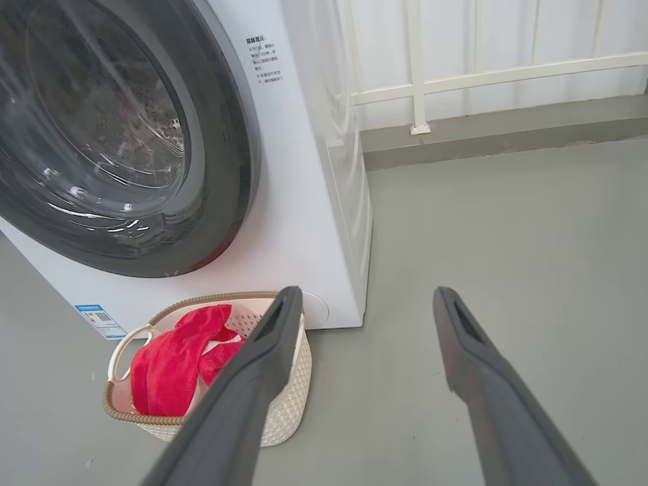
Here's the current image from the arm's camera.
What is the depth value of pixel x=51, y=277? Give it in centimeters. 70.1cm
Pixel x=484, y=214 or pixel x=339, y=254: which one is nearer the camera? Pixel x=339, y=254
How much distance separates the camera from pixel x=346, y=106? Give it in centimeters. 71.5cm
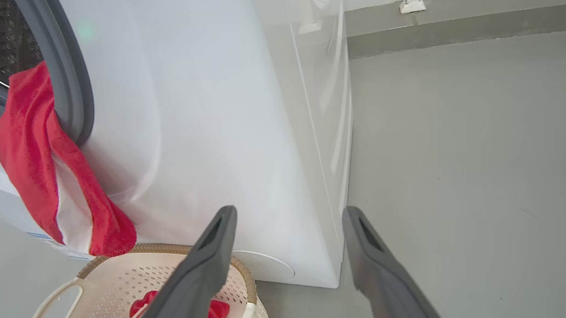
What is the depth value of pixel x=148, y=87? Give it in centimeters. 19.7cm
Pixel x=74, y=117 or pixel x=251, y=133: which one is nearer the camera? Pixel x=251, y=133
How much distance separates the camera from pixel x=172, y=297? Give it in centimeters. 6.3cm
